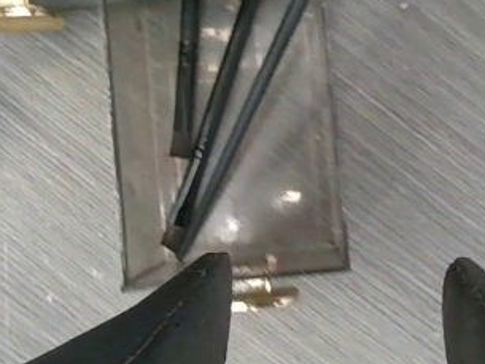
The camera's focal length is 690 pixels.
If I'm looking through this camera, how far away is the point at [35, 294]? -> About 31.8 cm.
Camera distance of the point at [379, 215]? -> About 30.1 cm.
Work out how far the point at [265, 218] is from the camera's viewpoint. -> About 30.6 cm.
